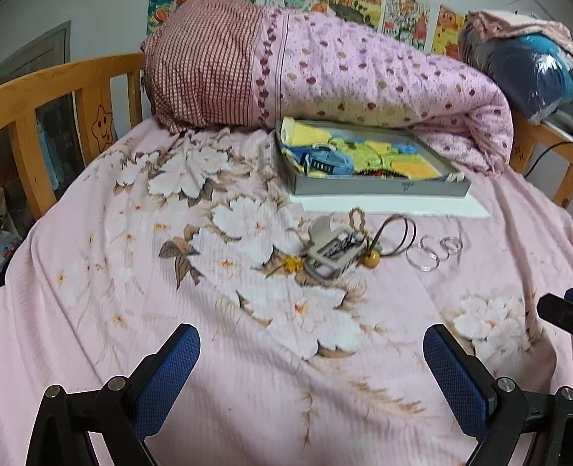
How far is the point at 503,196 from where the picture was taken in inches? 17.2 in.
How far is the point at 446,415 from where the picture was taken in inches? 5.6 in.
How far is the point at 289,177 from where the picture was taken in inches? 16.5 in.
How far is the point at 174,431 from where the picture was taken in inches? 5.1 in.
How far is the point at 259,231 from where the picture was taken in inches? 12.0 in.
